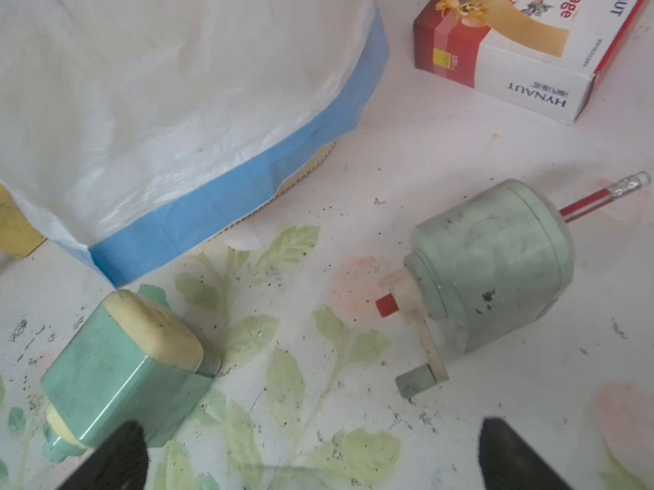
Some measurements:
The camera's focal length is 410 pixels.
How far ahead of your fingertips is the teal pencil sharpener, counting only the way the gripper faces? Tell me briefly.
Still 89 millimetres.
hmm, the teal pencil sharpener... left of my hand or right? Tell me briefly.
The answer is left.
